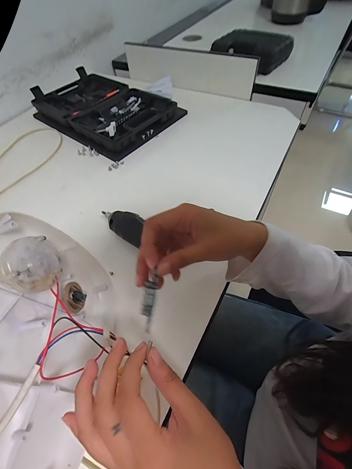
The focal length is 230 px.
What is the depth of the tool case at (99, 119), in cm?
58.9
